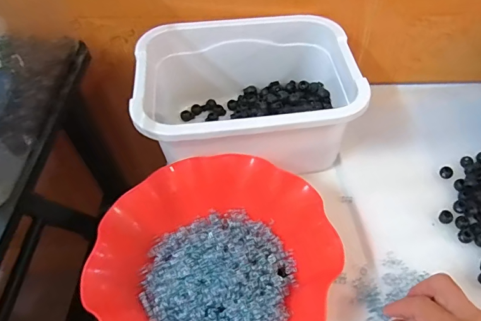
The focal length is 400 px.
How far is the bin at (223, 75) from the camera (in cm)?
49.3
